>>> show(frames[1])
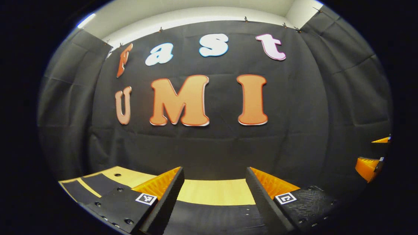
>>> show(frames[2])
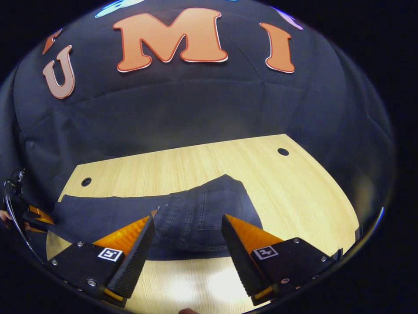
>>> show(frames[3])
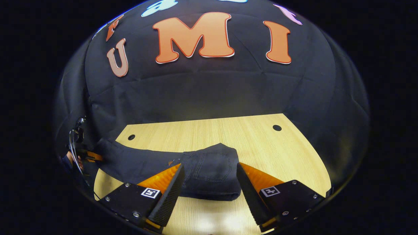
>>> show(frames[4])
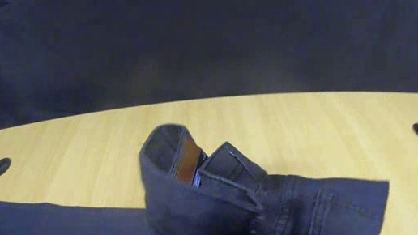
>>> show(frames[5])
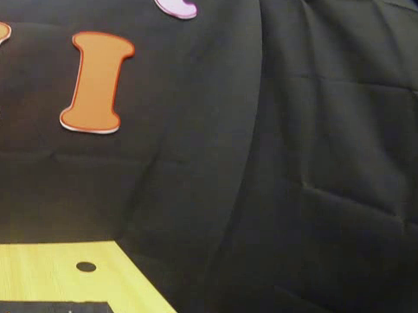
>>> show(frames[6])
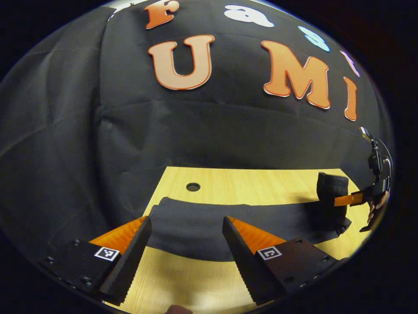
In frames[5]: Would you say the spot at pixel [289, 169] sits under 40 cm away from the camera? No
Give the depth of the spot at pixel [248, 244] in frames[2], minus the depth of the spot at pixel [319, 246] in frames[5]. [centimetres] -74 cm
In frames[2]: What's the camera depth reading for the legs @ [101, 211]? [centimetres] Around 31 cm
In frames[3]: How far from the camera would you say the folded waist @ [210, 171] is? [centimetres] Around 32 cm
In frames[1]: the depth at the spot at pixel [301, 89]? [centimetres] Around 57 cm
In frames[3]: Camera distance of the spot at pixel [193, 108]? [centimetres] Around 60 cm
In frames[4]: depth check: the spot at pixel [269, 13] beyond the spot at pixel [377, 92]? No
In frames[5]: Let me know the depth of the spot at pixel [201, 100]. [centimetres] Around 88 cm
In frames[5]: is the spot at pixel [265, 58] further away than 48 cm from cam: Yes
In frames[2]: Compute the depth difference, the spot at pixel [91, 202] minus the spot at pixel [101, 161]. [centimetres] Around -21 cm
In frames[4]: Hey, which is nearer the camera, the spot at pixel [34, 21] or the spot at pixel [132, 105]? The spot at pixel [34, 21]
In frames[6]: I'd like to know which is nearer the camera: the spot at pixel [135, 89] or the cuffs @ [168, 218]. The cuffs @ [168, 218]
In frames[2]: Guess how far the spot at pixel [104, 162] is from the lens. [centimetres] Around 54 cm
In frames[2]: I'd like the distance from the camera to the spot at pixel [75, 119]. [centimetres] Around 36 cm
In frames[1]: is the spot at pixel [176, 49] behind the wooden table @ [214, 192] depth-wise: Yes
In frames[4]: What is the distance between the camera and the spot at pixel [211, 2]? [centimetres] Around 37 cm
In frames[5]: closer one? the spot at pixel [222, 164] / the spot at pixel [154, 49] The spot at pixel [154, 49]
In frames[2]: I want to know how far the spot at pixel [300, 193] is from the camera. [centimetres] Around 39 cm
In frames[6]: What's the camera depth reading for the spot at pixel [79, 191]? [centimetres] Around 40 cm
